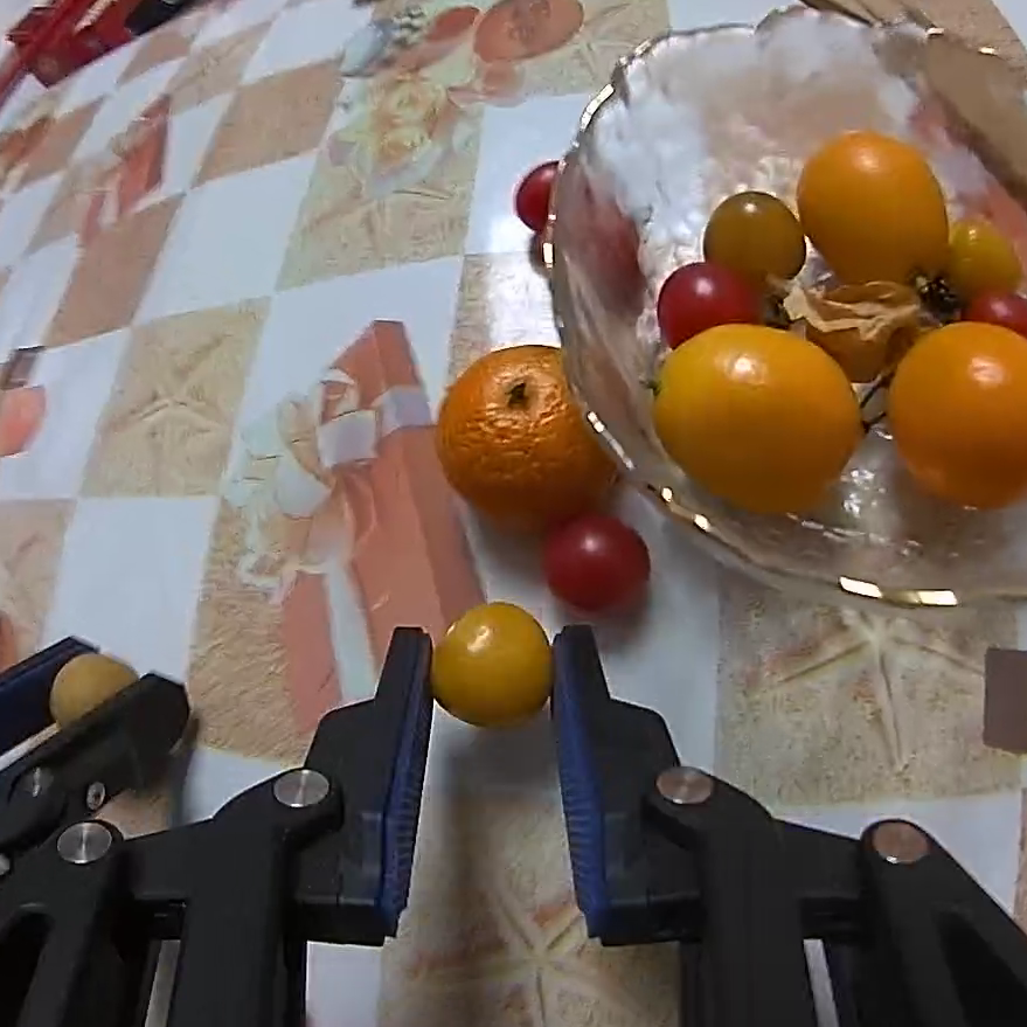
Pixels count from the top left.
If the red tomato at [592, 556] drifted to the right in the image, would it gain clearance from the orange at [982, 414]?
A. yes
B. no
B
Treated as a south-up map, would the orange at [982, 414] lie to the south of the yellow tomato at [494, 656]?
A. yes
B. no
A
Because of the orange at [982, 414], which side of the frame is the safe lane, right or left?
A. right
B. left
B
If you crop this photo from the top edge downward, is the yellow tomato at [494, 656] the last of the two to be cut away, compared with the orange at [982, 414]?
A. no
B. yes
B
